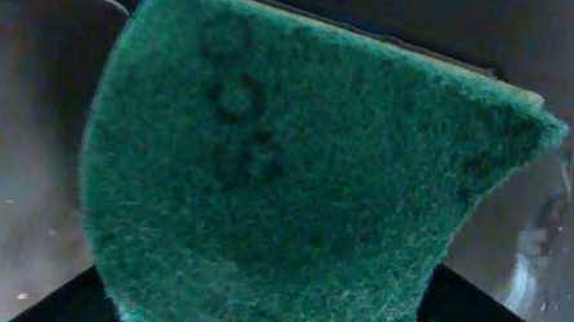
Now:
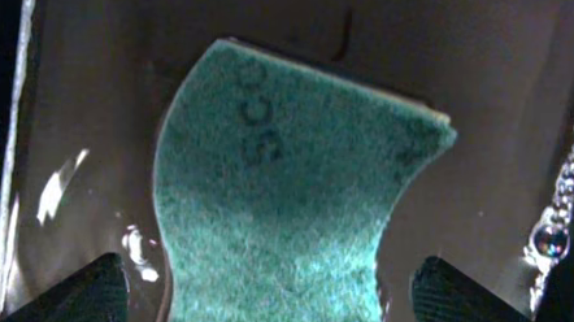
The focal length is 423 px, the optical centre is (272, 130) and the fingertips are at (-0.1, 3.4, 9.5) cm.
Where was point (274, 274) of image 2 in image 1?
out of view
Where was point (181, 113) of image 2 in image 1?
[113, 103]
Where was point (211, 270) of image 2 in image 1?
out of view
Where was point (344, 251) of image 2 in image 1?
[378, 302]
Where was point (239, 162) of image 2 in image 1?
[212, 183]
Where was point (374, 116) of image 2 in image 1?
[435, 102]
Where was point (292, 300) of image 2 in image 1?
out of view
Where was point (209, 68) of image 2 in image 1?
[154, 26]
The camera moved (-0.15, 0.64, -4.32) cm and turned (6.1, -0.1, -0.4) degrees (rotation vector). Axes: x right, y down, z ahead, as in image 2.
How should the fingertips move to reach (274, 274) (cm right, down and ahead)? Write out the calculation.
In image 1: out of view, so can't triangulate
Depth ≈ 11.3 cm
Right of the camera = (x − centre x) × depth ÷ focal length = (274 − 272) × 11.3 ÷ 423 = 0.1 cm
Down from the camera = (y − centre y) × depth ÷ focal length = (274 − 130) × 11.3 ÷ 423 = 3.8 cm
From the fingertips = (right, down, depth) − fingertips = (0.1, 3.8, 11.3) − (-0.1, 3.4, 9.5) = (0.2, 0.4, 1.8) cm
Would the fingertips close on that exact spot? maybe
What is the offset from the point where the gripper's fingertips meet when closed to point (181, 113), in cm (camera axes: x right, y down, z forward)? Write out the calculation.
In image 1: (113, 103)
Lens distortion: small
With the camera's turn undone = (113, 103) rotated by (-6.1, 0.1, 0.4) degrees = (114, 147)
Shift in x = 114 − 181 = -67 px
Pixels from centre = 114 − 272 = -158 px
Depth = (focal length × move right − pixels from centre × move ahead) ÷ shift = (423 × (-0.15) − (-158) × (-4.32)) ÷ (-67) = (-63.45 − 682.56) ÷ (-67) = -746.01 ÷ (-67) = 11.1 cm
Right of the camera = (x − centre x) × depth ÷ focal length = (181 − 272) × 11.1 ÷ 423 = -2.4 cm
Down from the camera = (y − centre y) × depth ÷ focal length = (113 − 130) × 11.1 ÷ 423 = -0.4 cm
From the fingertips = (right, down, depth) − fingertips = (-2.4, -0.4, 11.1) − (-0.1, 3.4, 9.5) = (-2.3, -3.8, 1.6) cm
Would the fingertips close on that exact spot? no
